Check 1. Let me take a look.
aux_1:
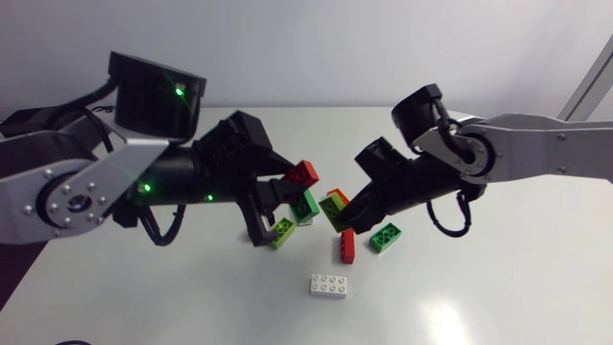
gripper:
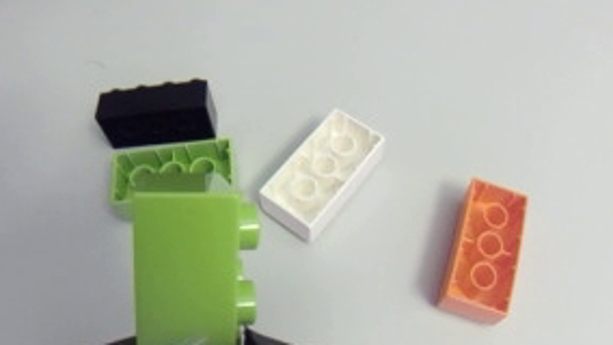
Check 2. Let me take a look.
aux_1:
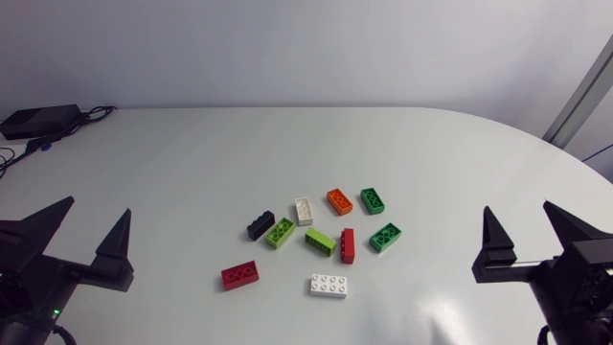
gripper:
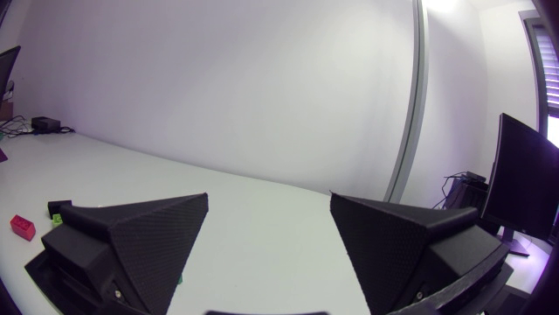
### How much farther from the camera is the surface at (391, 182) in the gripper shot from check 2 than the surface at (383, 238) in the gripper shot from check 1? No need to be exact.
400 mm

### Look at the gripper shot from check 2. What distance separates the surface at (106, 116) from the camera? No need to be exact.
694 mm

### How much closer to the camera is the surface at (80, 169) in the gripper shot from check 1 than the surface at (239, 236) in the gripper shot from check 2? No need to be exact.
114 mm

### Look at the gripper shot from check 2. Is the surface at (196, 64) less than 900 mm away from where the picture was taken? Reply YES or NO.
YES

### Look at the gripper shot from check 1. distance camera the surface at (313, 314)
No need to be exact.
224 mm

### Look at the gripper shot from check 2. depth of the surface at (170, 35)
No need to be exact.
665 mm

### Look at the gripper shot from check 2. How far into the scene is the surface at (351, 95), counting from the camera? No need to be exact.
786 mm

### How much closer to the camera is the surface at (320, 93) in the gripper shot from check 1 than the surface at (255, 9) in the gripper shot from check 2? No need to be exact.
388 mm

